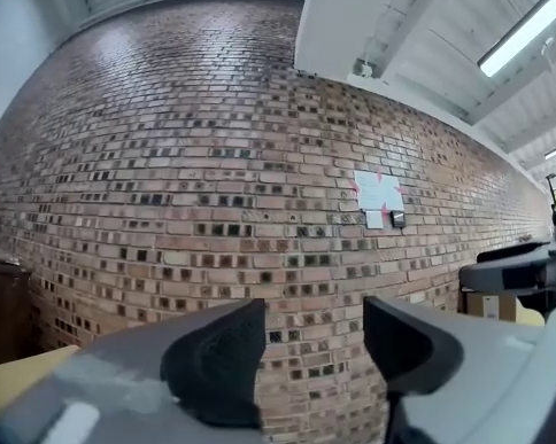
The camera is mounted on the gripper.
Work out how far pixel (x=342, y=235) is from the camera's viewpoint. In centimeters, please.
73.4 cm, roughly.

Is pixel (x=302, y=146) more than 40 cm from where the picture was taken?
yes

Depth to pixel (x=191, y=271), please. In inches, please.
Its depth is about 26.1 in.

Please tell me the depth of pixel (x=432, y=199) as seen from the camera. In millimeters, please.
About 823 mm from the camera.

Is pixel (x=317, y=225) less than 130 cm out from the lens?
yes

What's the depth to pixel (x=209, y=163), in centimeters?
Roughly 77.2 cm from the viewpoint.

